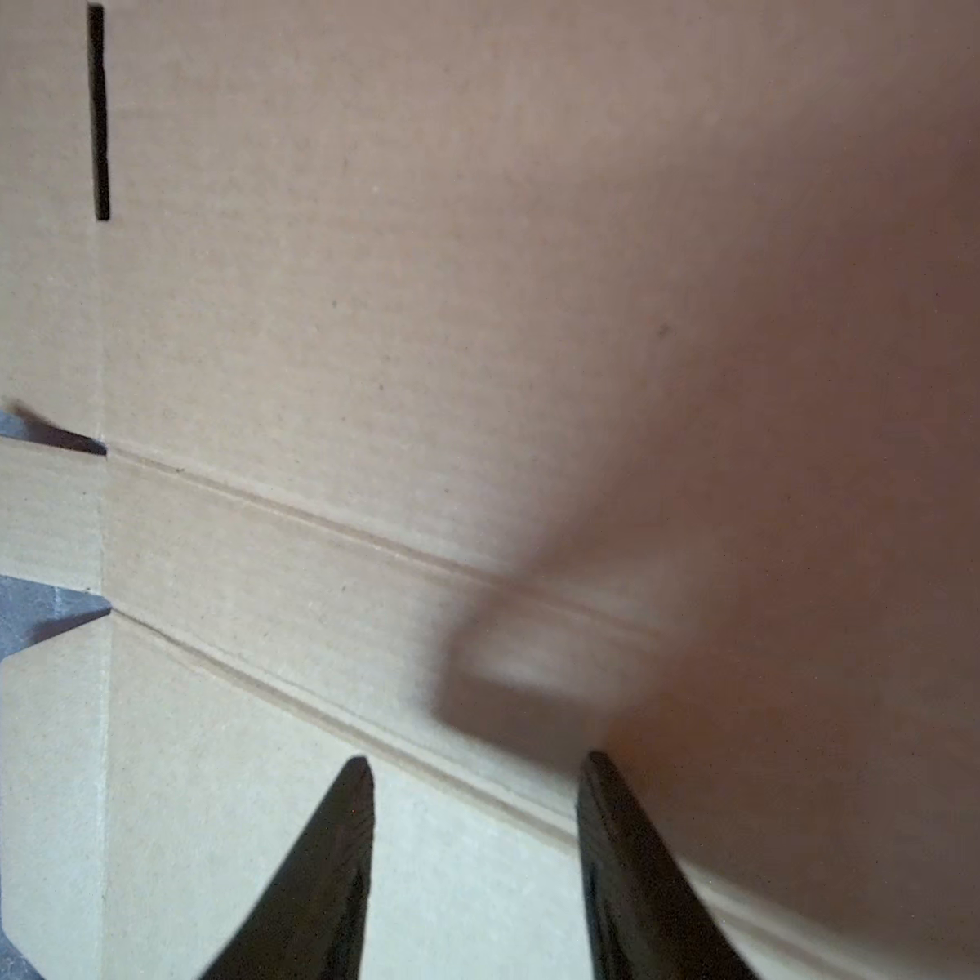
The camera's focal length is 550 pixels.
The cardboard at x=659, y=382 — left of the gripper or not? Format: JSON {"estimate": false}
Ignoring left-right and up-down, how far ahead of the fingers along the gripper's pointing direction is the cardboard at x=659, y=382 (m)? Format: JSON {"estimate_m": 0.019}
